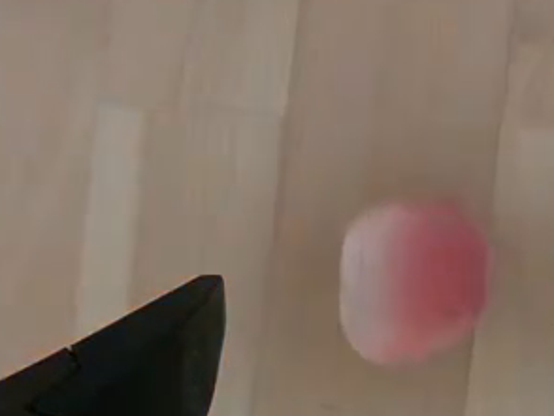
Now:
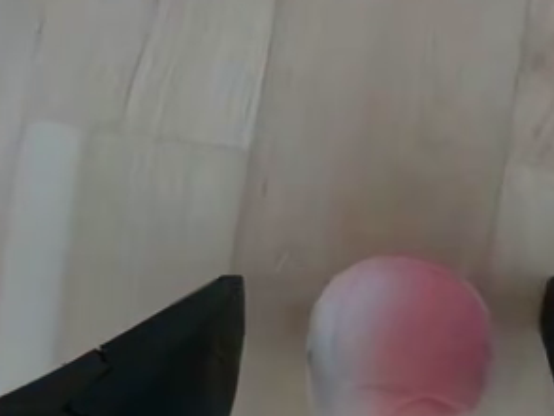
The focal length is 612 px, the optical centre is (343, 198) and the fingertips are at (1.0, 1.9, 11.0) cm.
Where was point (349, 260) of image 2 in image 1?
[371, 205]
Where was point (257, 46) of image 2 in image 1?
[286, 31]
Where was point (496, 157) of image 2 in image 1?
[495, 114]
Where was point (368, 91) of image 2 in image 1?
[382, 65]
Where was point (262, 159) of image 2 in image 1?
[295, 125]
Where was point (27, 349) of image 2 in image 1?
[107, 295]
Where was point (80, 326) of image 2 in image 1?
[150, 275]
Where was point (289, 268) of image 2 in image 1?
[323, 213]
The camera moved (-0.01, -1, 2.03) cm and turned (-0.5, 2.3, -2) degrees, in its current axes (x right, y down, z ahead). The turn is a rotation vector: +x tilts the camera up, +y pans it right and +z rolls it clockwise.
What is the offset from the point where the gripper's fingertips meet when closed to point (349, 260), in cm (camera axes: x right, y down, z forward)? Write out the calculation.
Same point in image 1: (371, 205)
Lens distortion: small
Corrected for the turn = (371, 205) rotated by (0.5, -2.3, 2) degrees = (346, 200)
Shift in y = 200 - 260 = -60 px
Pixels from centre = 200 - 198 = 2 px
Depth = (focal length * move down - pixels from centre * move ahead) / shift = (612 * (-1) - 2 * 2.03) / (-60) = (-612 - 4.06) / (-60) = -616.06 / (-60) = 10.3 cm
Right of the camera = (x - centre x) * depth / focal length = (349 - 343) * 10.3 / 612 = 0.1 cm
Down from the camera = (y - centre y) * depth / focal length = (260 - 198) * 10.3 / 612 = 1.0 cm
From the fingertips = (right, down, depth) - fingertips = (0.1, 1.0, 10.3) - (1.0, 1.9, 11.0) = (-0.9, -0.9, -0.7) cm
Would the fingertips close on that exact spot? maybe
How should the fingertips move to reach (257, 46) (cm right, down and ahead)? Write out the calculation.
Same point in image 1: (286, 31)
Lens distortion: small
Corrected for the turn = (286, 31) rotated by (0.5, -2.3, 2) degrees = (267, 22)
Shift in y = 22 - 46 = -24 px
Pixels from centre = 22 - 198 = -176 px
Depth = (focal length * move down - pixels from centre * move ahead) / shift = (612 * (-1) - (-176) * 2.03) / (-24) = (-612 - (-357.28)) / (-24) = -254.72 / (-24) = 10.6 cm
Right of the camera = (x - centre x) * depth / focal length = (257 - 343) * 10.6 / 612 = -1.5 cm
Down from the camera = (y - centre y) * depth / focal length = (46 - 198) * 10.6 / 612 = -2.6 cm
From the fingertips = (right, down, depth) - fingertips = (-1.5, -2.6, 10.6) - (1.0, 1.9, 11.0) = (-2.5, -4.5, -0.4) cm
Would the fingertips close on that exact spot? no
